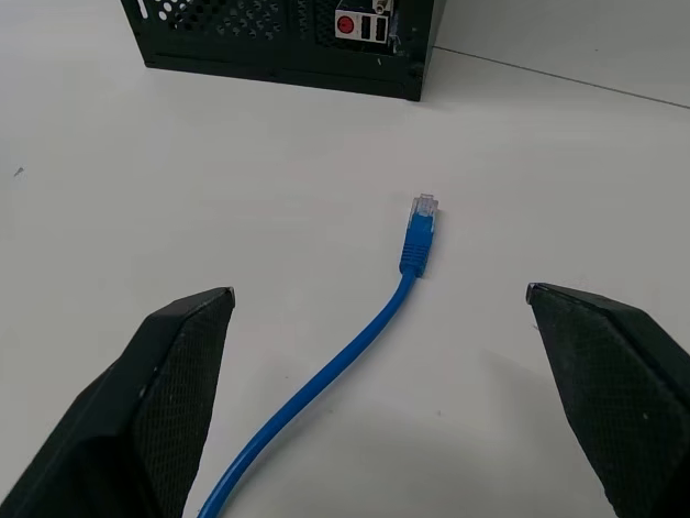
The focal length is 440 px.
**So how far away from us is pixel (x=599, y=393) in this picture? No need to be exact. Answer in a sentence.**
Seen from the camera, pixel (x=599, y=393) lies at a depth of 75 millimeters.

**How far off is pixel (x=227, y=486) from whoever took this picture? No need to be exact. Answer in a sentence.**
Along the camera's viewing axis, pixel (x=227, y=486) is 123 millimeters out.

**Checking: how far is pixel (x=373, y=105) from my camera right now? No need to be exact. Answer in a sentence.**
From the viewpoint of this photo, pixel (x=373, y=105) is 263 millimeters away.

**Now find how far pixel (x=608, y=349) is from pixel (x=599, y=393). No need to be exact. Answer in a sentence.**
In the real scene, pixel (x=599, y=393) and pixel (x=608, y=349) are separated by 8 millimeters, point to point.

**How much distance separates the camera from pixel (x=538, y=290)? No need to be exact. Answer in a sentence.**
The camera's distance to pixel (x=538, y=290) comes out to 99 millimeters.

**What depth would a depth sensor at the camera report for pixel (x=608, y=349)? No need to be exact. Answer in a sentence.**
The z-distance from the camera to pixel (x=608, y=349) is 73 millimeters.

**What is the distance between pixel (x=329, y=338) and pixel (x=538, y=290), measured point to point? No need to be exact. Answer in a sentence.**
From pixel (x=329, y=338) to pixel (x=538, y=290) it is 81 millimeters.

**How far is pixel (x=296, y=460) from where the picture was taken? No need to be exact. Answer in a sentence.**
Pixel (x=296, y=460) sits 132 millimeters from the camera.

